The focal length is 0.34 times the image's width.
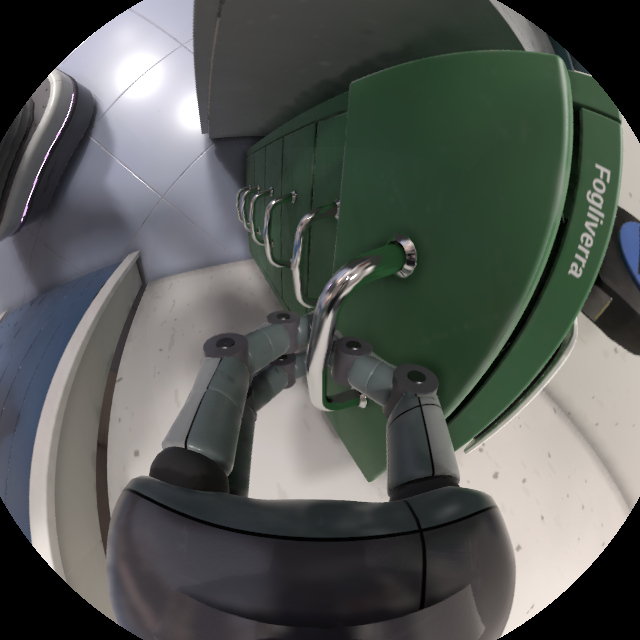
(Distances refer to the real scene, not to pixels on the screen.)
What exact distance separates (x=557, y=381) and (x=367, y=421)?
1.771ft

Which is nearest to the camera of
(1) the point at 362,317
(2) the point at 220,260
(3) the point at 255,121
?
(1) the point at 362,317

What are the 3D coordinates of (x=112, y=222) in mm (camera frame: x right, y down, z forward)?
(-658, -309, 427)

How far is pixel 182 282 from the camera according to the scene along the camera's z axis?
60.1cm

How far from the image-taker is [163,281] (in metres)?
0.60

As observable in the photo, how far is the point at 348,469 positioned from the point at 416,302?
0.815 ft

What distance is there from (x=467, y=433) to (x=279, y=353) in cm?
13.4

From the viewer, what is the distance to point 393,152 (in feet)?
0.25

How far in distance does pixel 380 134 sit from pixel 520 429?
0.49 metres

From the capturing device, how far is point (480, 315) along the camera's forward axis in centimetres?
6.5

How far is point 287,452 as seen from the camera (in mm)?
254

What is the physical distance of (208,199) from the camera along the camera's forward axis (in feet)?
1.85

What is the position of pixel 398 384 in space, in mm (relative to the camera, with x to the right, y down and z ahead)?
(30, 24, 78)

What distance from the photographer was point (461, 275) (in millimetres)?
69

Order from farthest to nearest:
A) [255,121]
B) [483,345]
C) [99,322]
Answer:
1. [255,121]
2. [99,322]
3. [483,345]

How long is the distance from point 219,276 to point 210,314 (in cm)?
20.9

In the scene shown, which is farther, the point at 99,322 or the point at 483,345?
the point at 99,322

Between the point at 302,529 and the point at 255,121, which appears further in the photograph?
the point at 255,121

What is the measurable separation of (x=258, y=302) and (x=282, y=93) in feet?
1.49

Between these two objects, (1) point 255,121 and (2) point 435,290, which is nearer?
(2) point 435,290

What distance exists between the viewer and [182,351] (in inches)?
14.89

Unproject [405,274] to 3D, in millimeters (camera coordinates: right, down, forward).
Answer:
(38, -20, 92)

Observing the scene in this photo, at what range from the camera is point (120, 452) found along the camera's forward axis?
0.19 m
